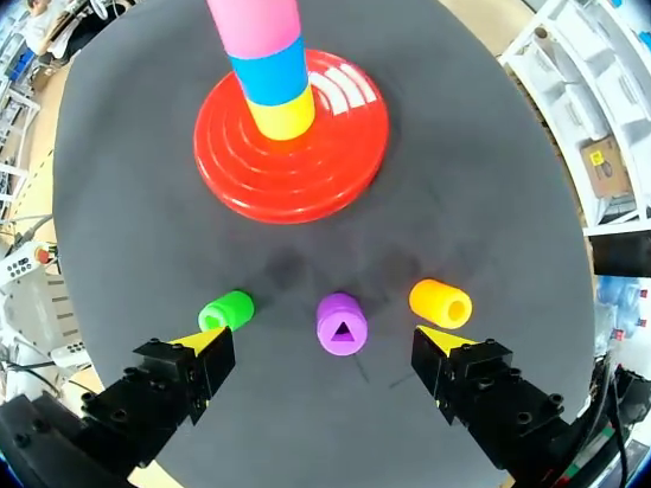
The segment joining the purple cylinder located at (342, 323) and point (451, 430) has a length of 19.3 cm.
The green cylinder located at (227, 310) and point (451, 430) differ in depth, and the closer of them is the green cylinder located at (227, 310).
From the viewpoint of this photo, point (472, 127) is 20.2 cm away.
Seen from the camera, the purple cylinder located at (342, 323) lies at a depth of 15.1 cm.
